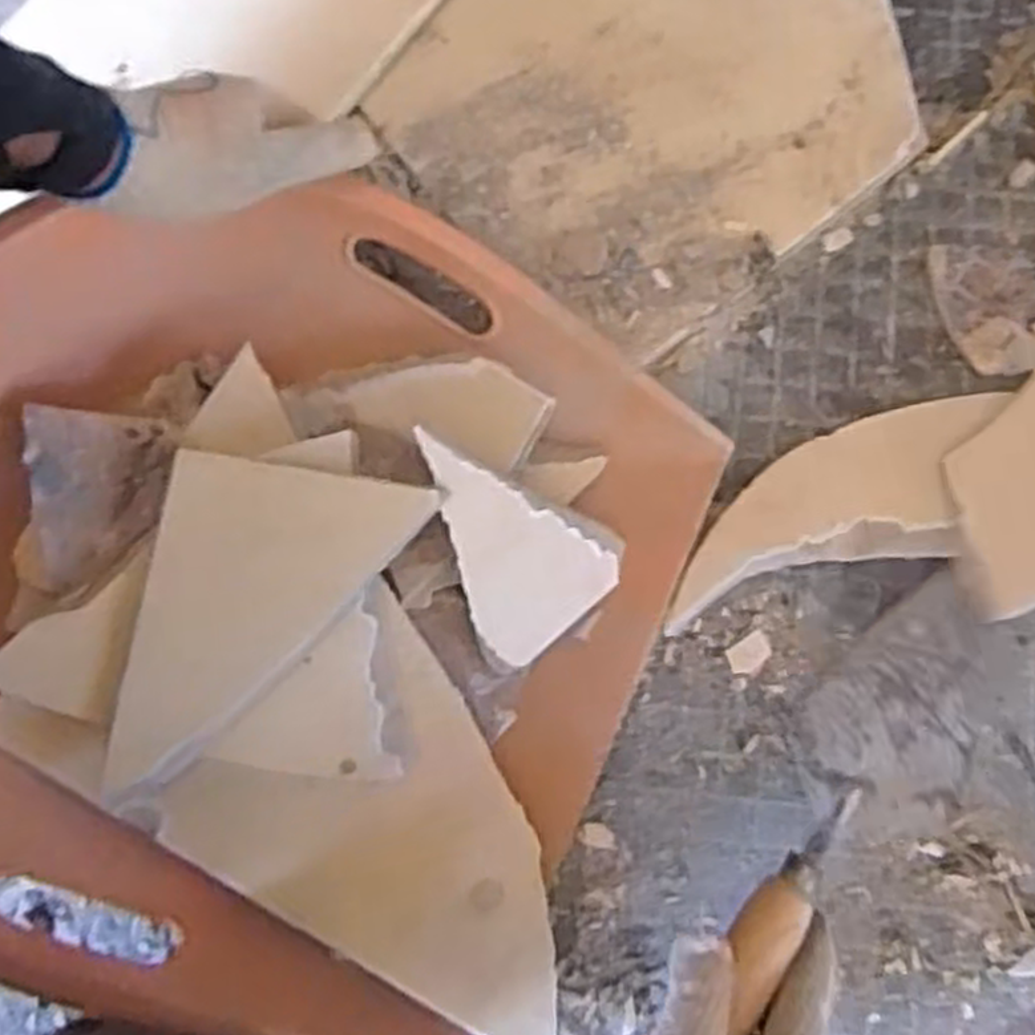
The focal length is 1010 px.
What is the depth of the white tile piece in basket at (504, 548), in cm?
54.1
